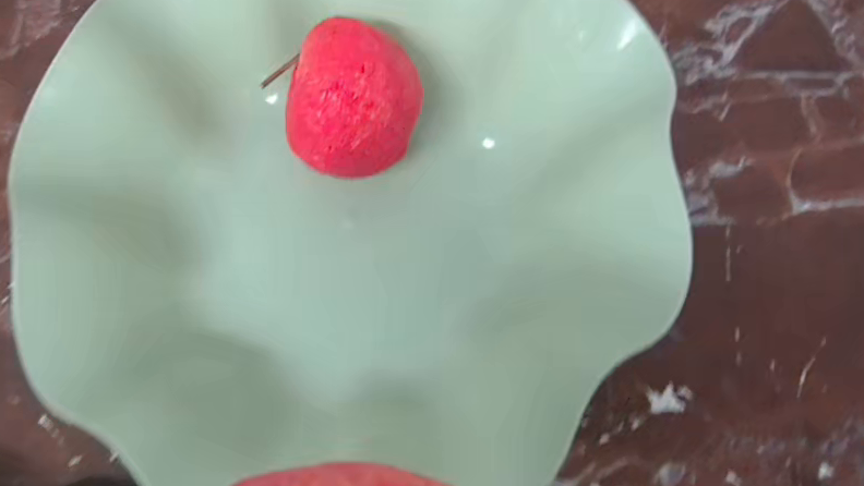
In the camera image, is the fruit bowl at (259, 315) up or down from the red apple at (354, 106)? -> Down.
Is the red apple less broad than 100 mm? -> Yes.
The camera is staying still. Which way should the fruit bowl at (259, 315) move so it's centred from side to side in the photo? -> Right.
